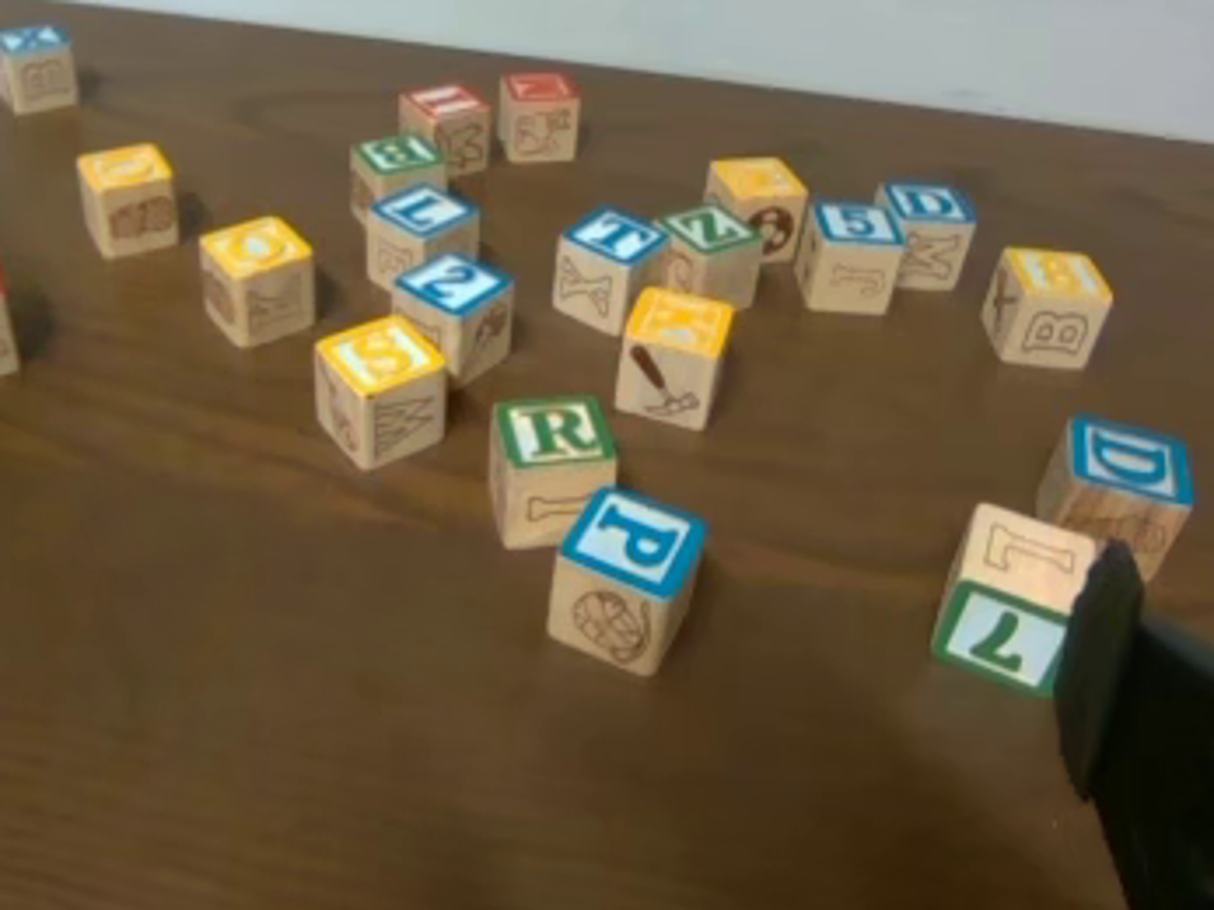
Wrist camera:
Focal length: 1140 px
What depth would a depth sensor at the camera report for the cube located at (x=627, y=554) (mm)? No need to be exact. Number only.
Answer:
277
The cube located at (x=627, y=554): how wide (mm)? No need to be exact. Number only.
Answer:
32
